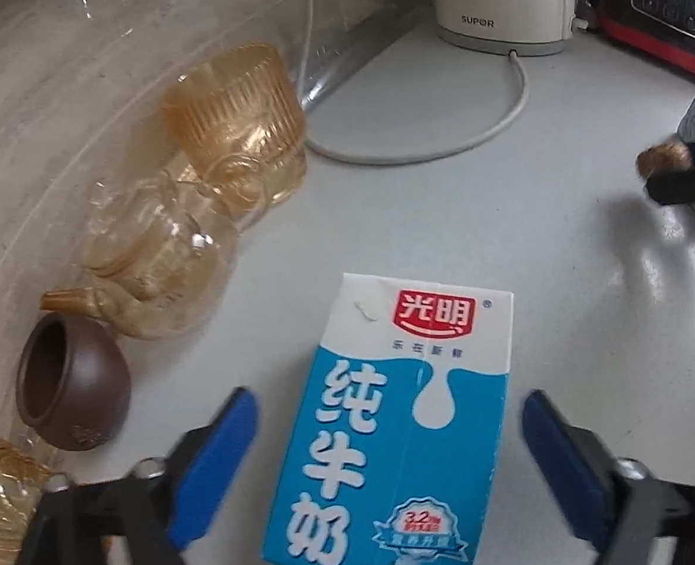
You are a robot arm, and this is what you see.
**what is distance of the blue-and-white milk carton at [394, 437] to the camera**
about 9.9 centimeters

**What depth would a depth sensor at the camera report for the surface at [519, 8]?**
about 23.7 centimeters

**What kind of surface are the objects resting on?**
They are resting on a smooth, light grey surface.

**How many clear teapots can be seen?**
One teapot

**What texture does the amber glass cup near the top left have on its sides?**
Its sides have vertical ridges.

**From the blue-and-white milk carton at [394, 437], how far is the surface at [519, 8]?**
about 36.0 centimeters

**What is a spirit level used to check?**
It is used to check whether a surface is level or plumb.

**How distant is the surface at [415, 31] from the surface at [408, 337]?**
about 39.5 centimeters

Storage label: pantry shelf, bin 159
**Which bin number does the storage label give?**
Bin 159

